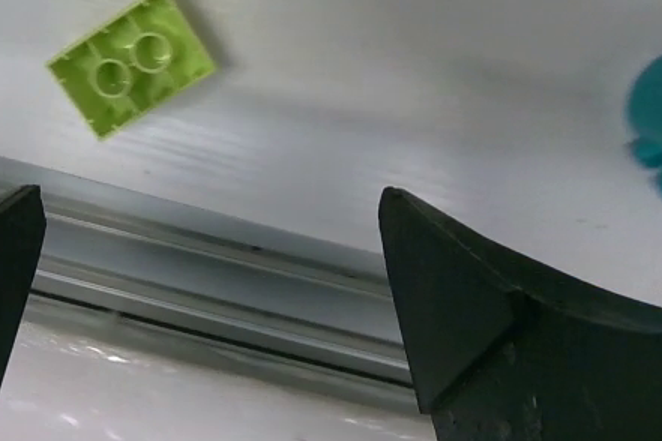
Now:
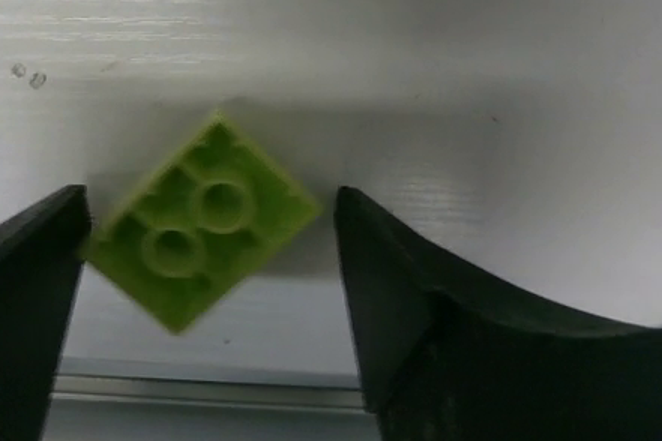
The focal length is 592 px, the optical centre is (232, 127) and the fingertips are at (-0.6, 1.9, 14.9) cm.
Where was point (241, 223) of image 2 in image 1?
[161, 68]
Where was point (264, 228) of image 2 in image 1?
[176, 74]
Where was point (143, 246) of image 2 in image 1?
[90, 69]
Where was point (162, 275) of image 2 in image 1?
[99, 93]
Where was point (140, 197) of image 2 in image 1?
[96, 32]
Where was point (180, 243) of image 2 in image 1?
[116, 73]
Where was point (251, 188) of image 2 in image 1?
[173, 43]
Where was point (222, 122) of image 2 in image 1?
out of view
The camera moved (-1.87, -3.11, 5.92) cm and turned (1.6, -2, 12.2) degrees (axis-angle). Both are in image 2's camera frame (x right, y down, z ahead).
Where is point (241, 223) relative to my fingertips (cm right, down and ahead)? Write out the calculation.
Match in image 1: (161, 68)
Lens distortion: small
With the camera's turn undone = (161, 68) rotated by (-1.6, 2, -12.2) degrees = (173, 99)
Disparity in y = 99 - 223 = -124 px
Pixels from centre = 99 - 127 = -28 px
Depth = (focal length * move down - pixels from centre * move ahead) / disparity = (592 * (-3.11) - (-28) * 5.92) / (-124) = (-1841.12 - (-165.76)) / (-124) = -1675.36 / (-124) = 13.5 cm
Right of the camera = (x - centre x) * depth / focal length = (241 - 232) * 13.5 / 592 = 0.2 cm
Down from the camera = (y - centre y) * depth / focal length = (223 - 127) * 13.5 / 592 = 2.2 cm
Offset = (right, down, depth) - fingertips = (0.2, 2.2, 13.5) - (-0.6, 1.9, 14.9) = (0.8, 0.3, -1.4) cm
Would closing now pinch that exact spot? yes
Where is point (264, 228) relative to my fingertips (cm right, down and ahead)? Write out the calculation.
Match in image 1: (176, 74)
Lens distortion: small
With the camera's turn undone = (176, 74) rotated by (-1.6, 2, -12.2) degrees = (189, 101)
Disparity in y = 101 - 228 = -127 px
Pixels from centre = 101 - 127 = -26 px
Depth = (focal length * move down - pixels from centre * move ahead) / disparity = (592 * (-3.11) - (-26) * 5.92) / (-127) = (-1841.12 - (-153.92)) / (-127) = -1687.2 / (-127) = 13.3 cm
Right of the camera = (x - centre x) * depth / focal length = (264 - 232) * 13.3 / 592 = 0.7 cm
Down from the camera = (y - centre y) * depth / focal length = (228 - 127) * 13.3 / 592 = 2.3 cm
Offset = (right, down, depth) - fingertips = (0.7, 2.3, 13.3) - (-0.6, 1.9, 14.9) = (1.3, 0.4, -1.6) cm
Would closing now pinch that exact spot? yes
